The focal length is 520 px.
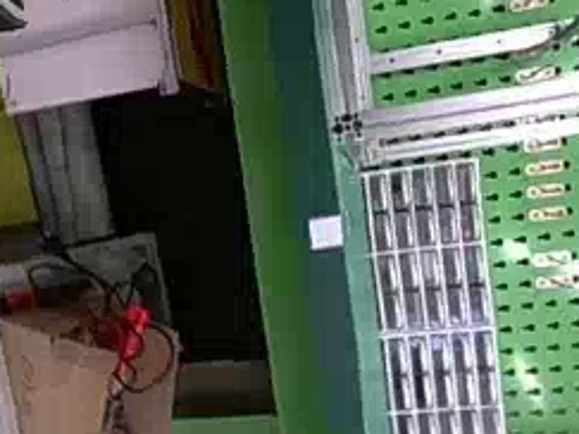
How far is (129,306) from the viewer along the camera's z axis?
0.833 meters

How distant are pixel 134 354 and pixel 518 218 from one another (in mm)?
847

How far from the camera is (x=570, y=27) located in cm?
98.7

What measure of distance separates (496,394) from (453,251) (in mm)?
299

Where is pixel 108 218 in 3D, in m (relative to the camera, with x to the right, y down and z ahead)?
(-0.456, 0.004, 1.290)

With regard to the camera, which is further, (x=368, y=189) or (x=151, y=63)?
(x=368, y=189)

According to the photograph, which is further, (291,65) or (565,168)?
(565,168)

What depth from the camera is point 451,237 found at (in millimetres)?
1013

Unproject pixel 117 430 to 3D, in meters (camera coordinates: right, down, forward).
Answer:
(-0.298, 0.371, 0.869)

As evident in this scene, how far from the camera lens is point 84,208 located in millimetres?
1224

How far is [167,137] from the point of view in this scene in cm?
128.8

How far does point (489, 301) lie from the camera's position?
100.4 cm

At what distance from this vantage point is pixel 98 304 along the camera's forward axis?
0.836 meters

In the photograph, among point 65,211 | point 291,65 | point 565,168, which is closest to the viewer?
point 291,65

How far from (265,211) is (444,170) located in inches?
24.91

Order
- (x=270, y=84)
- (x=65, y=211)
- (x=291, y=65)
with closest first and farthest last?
1. (x=291, y=65)
2. (x=270, y=84)
3. (x=65, y=211)

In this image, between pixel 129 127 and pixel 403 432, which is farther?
pixel 129 127

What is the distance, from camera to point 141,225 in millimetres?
1309

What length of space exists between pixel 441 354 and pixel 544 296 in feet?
0.987

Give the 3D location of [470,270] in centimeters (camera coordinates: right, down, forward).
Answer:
(35.6, 10.6, 101.1)

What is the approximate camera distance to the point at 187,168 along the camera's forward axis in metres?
1.282

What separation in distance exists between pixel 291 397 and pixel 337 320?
178 mm

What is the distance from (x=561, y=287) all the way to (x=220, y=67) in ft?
2.910
